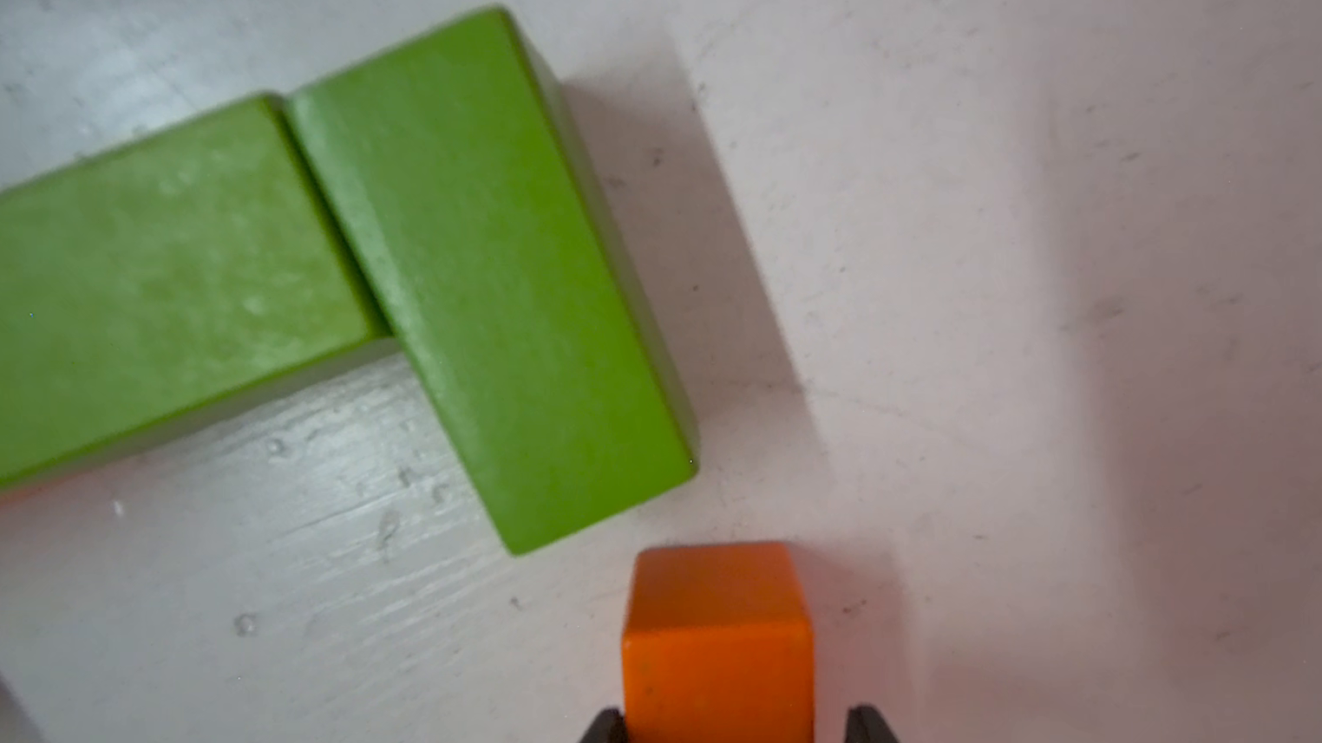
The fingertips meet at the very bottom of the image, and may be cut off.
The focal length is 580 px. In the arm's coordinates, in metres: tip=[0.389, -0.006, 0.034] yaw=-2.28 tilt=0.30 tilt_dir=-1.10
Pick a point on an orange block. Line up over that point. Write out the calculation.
Orange block: pixel (719, 700)
Where the gripper would land: (750, 740)
Error right in the picture ≈ -0.006 m
Error up in the picture ≈ 0.012 m
Picture right, in the arm's axes = (cos(yaw), sin(yaw)) = (cos(-2.28), sin(-2.28)) = (-0.651, -0.759)
Picture up, in the arm's axes = (-sin(yaw), cos(yaw)) = (0.759, -0.651)
Move = error right · picture right + error up · picture up = -0.006 · (-0.651, -0.759) + 0.012 · (0.759, -0.651) = (0.013, -0.003) m
Goal = tip + move = (0.389, -0.006) + (0.013, -0.003) = (0.402, -0.009) m
Length of the move = √(0.013² + (-0.003)²) = 0.013 m
Lined up before the move (within 0.02 m)? 0.013 < 0.02, so yes
